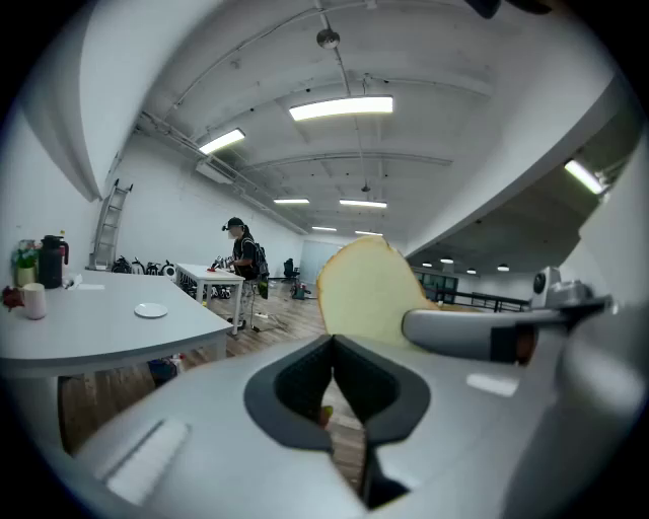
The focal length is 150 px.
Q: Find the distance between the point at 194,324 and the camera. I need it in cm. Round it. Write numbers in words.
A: Forty-nine centimetres.
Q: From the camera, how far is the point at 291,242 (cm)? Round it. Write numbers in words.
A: Five hundred ninety centimetres.
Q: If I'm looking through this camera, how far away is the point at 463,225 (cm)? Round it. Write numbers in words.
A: Two hundred twenty-six centimetres.
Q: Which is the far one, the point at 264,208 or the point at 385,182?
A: The point at 264,208.
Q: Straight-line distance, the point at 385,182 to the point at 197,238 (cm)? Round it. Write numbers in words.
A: Five hundred nine centimetres.
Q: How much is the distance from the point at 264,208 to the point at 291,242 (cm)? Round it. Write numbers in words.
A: One hundred sixty-nine centimetres.
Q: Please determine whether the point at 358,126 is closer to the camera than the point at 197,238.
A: Yes.
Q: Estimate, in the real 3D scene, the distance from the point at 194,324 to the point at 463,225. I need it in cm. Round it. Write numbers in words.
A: Three hundred sixty-eight centimetres.
